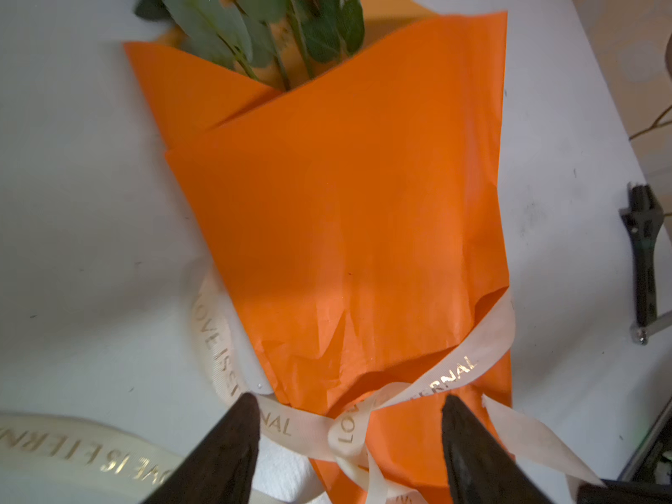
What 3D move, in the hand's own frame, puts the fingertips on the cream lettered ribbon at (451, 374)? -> right 6.7cm / down 6.2cm / forward 6.9cm
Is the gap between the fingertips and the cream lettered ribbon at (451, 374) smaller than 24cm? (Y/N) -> Y
